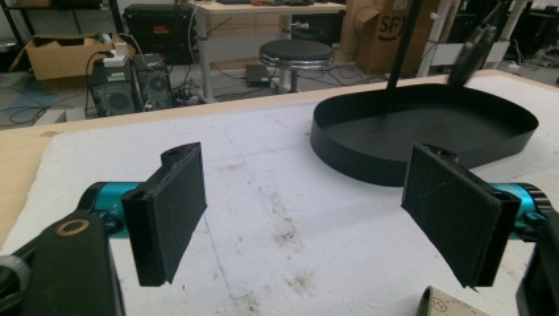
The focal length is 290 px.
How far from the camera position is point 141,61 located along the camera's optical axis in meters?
1.504

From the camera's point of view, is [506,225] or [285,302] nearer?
[506,225]

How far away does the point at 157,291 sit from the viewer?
177 mm

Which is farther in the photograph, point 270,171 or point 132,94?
point 132,94

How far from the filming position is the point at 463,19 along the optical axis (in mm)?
2219

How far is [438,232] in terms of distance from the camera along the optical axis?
88mm

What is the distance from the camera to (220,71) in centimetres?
241.4

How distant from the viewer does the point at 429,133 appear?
1.200 ft

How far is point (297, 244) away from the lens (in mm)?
212

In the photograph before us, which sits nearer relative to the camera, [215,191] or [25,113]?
[215,191]

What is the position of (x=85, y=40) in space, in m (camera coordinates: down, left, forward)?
(-0.868, 1.430, 2.084)

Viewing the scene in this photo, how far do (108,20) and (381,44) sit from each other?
7.789 feet

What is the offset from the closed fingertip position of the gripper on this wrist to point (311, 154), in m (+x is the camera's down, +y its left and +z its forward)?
(-0.011, -0.025, 0.200)

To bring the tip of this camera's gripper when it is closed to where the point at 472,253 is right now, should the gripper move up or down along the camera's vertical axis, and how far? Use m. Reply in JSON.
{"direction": "down", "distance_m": 0.017}

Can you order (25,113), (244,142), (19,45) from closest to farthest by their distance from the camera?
(244,142) < (25,113) < (19,45)

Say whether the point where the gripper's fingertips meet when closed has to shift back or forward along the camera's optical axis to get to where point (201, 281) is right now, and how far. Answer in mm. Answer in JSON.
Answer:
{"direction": "forward", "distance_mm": 71}

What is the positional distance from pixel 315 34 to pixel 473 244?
2980 millimetres

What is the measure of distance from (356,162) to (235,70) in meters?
2.369

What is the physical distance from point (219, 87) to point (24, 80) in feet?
4.760

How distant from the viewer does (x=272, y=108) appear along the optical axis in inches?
15.97

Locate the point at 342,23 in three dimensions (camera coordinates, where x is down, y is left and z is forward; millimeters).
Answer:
(-1288, -594, 2714)

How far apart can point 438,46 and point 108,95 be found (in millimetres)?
2080

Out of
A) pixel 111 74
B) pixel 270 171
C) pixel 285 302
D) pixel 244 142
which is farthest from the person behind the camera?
pixel 111 74

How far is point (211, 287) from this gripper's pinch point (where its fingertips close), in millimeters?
114

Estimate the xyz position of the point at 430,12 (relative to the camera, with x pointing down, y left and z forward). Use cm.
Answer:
(-112.3, -116.1, 218.6)

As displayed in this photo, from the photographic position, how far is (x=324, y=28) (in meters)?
2.757

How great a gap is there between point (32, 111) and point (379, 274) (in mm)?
2239
